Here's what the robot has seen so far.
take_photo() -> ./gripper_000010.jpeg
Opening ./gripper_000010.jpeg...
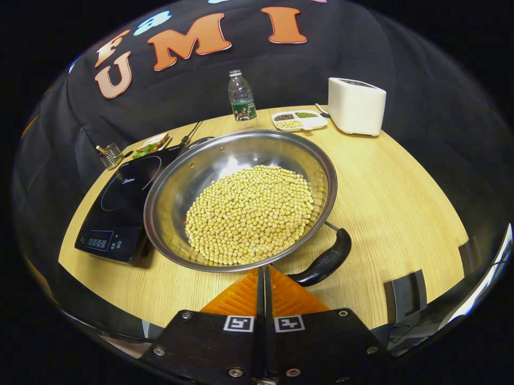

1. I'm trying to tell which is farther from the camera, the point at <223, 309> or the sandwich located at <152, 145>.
the sandwich located at <152, 145>
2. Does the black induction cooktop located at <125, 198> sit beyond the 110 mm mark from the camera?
yep
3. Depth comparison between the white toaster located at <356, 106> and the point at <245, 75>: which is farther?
the point at <245, 75>
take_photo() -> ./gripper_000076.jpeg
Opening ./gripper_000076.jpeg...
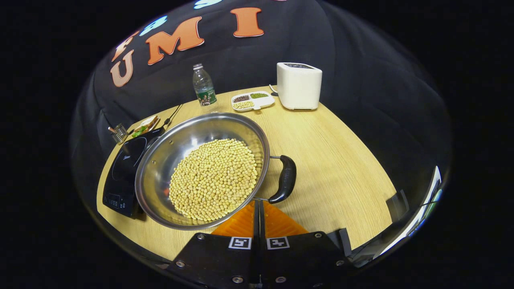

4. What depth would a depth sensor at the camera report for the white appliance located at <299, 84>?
309 mm
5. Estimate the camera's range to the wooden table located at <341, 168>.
212 mm
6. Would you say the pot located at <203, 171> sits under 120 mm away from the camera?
nope
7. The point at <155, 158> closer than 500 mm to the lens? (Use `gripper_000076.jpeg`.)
yep
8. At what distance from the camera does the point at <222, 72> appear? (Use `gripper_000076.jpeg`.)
562 mm
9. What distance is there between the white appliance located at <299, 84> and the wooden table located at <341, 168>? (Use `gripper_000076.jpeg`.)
269 mm
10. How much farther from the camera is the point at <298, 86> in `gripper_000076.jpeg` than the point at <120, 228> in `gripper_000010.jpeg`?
96 mm
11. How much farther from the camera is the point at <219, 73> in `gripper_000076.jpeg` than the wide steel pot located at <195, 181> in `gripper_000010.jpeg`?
271 mm
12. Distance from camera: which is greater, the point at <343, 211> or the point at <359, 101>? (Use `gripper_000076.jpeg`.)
the point at <359, 101>
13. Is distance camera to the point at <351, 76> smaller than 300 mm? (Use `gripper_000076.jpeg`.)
nope
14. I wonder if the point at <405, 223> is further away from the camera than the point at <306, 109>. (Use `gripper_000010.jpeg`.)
nope
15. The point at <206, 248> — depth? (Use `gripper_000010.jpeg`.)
207 mm
